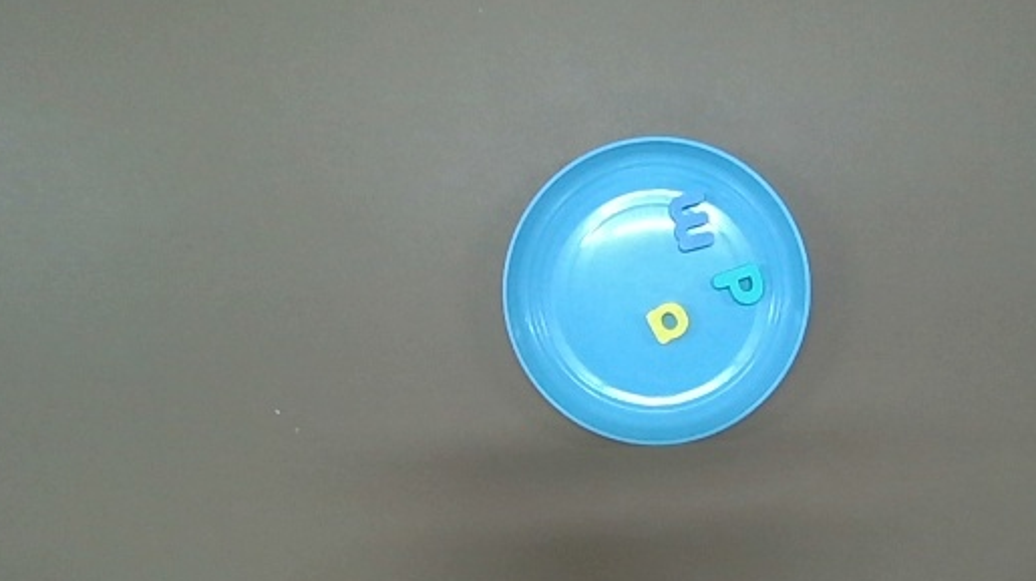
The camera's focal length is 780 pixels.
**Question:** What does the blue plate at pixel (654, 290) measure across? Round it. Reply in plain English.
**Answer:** Maybe 20 centimeters.

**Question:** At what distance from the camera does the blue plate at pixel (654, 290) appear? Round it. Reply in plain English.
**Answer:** Close to 52 centimeters.

